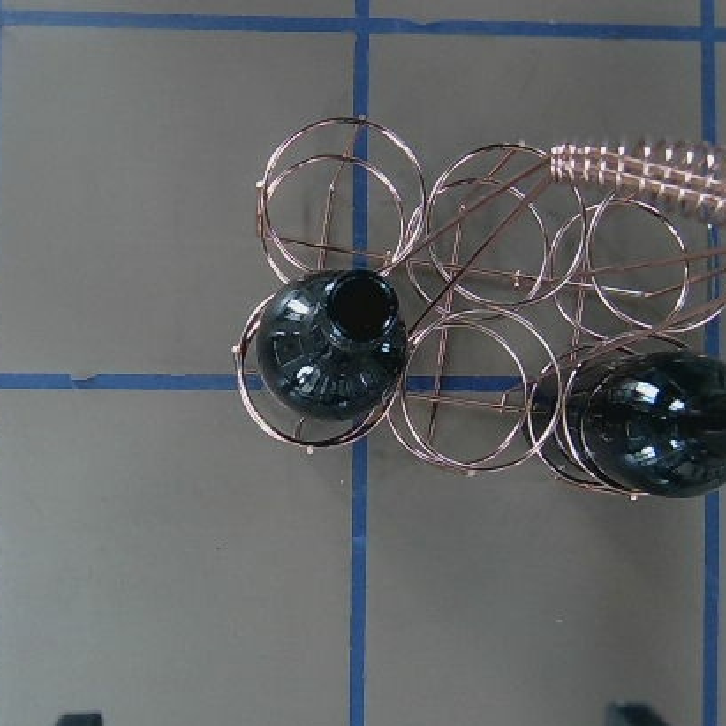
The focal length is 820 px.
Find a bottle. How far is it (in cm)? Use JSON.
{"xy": [332, 331], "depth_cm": 28.6}
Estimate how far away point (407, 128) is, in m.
0.54
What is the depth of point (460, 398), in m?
0.54
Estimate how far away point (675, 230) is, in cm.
54.6
